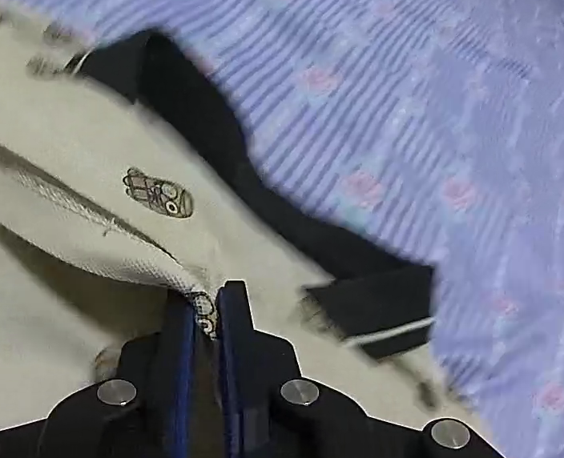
Q1. Can you tell how far the point at (530, 298) is from the camera?
A1. 0.257m

Q2. please estimate depth for the point at (75, 99)
A2. 0.153m

Q3. Between the point at (530, 298) and the point at (96, 230), how far is it?
A3. 0.238m

Q4. Give the depth of the point at (118, 146) relative to the camera.
A4. 0.148m

